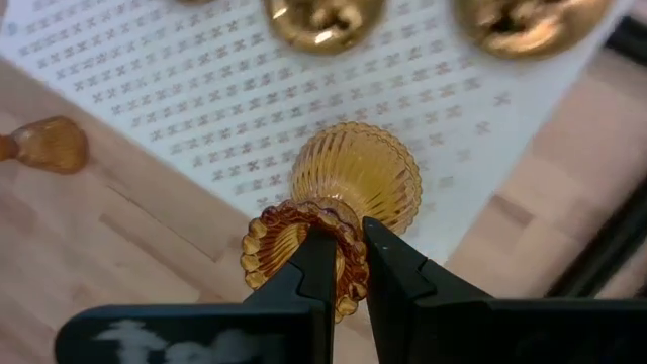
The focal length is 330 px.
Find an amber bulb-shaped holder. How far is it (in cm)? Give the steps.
Position in the image: (45, 145)
Edges: (43, 120), (43, 169)
Size in pixels = 169 - 120 = 49 px
Actual size: about 5.4 cm
Depth = focal length * actual size / size in pixels = 330 * 5.4 / 49 = 36.4 cm
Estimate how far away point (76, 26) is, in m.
0.204
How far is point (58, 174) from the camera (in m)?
0.395
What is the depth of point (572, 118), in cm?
27.4
